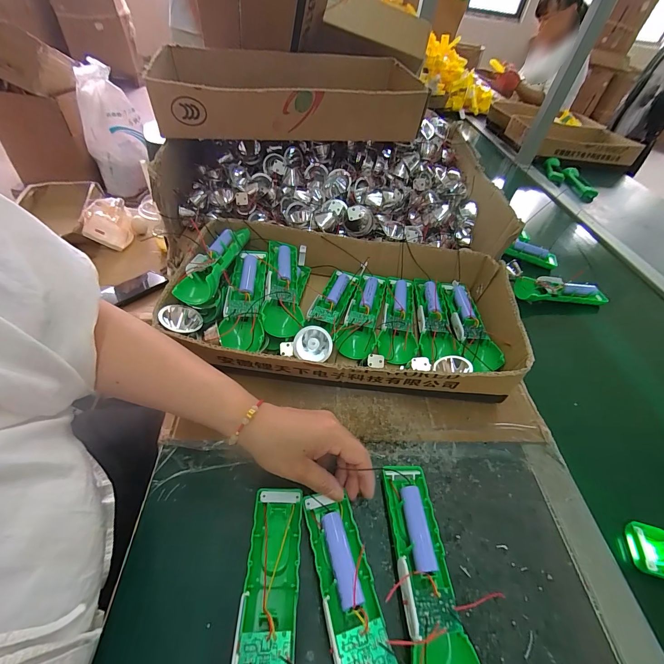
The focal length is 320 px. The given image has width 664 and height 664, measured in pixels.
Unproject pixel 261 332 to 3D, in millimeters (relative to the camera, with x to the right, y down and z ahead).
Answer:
(-79, 0, 363)

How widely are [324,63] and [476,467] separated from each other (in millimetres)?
646

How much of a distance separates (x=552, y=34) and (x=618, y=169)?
1.749 ft

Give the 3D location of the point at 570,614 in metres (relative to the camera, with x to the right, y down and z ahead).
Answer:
(0.191, 0.226, 0.258)

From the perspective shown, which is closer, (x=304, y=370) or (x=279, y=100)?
(x=304, y=370)

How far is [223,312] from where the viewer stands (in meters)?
0.372

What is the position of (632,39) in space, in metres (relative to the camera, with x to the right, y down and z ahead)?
(1.489, -1.447, 1.593)

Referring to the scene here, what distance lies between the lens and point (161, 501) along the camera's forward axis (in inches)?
11.74

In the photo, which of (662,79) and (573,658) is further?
(662,79)

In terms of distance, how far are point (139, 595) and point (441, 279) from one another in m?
0.487

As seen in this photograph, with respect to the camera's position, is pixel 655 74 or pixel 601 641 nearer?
pixel 601 641

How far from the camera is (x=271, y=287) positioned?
1.308 feet

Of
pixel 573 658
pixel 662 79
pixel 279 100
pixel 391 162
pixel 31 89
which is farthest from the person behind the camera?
pixel 31 89

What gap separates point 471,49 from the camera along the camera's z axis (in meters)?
1.877

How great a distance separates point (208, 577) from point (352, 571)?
121 mm

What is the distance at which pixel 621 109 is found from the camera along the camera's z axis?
36.90 inches

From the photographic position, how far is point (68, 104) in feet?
3.797

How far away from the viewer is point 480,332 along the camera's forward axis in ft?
1.355

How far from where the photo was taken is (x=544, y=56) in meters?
1.111

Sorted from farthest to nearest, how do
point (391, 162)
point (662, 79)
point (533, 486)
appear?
1. point (662, 79)
2. point (391, 162)
3. point (533, 486)

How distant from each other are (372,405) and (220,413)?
17.7cm

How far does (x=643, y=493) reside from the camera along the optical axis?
1.583 ft

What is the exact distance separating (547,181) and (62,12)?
7.294 ft
